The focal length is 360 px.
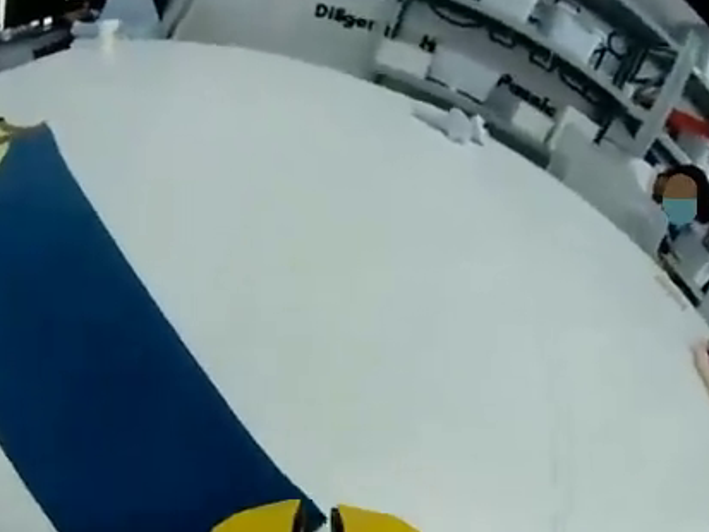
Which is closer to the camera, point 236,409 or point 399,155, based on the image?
point 236,409

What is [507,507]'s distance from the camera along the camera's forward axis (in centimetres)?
15.0

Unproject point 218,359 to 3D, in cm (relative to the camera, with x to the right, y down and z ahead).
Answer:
(-6.4, 4.3, 16.0)

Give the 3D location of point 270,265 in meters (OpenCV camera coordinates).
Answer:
(-0.051, -0.001, 0.221)

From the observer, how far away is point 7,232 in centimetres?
16.4

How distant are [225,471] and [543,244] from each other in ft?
1.450

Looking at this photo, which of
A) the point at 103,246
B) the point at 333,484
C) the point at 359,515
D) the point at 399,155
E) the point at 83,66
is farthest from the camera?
the point at 83,66

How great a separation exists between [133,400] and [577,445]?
276 mm

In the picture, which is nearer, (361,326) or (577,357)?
(361,326)

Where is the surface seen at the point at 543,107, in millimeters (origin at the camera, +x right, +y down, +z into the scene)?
(1310, -1146, 2107)

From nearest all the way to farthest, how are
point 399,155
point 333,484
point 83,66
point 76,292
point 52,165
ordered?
point 333,484
point 76,292
point 52,165
point 399,155
point 83,66

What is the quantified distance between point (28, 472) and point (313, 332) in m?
0.159

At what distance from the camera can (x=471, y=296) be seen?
10.76 inches

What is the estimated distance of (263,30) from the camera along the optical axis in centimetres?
215.9

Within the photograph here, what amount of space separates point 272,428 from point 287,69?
775 mm

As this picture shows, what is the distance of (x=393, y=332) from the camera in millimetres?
214

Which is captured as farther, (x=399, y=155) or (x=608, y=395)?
(x=399, y=155)

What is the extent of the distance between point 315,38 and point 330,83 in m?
1.951

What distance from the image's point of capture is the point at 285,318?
0.194 metres

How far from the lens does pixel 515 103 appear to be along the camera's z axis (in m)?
1.772

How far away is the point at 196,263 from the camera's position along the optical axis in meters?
0.201

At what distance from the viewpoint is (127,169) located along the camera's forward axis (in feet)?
0.845

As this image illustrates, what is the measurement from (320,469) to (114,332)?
11.9 centimetres
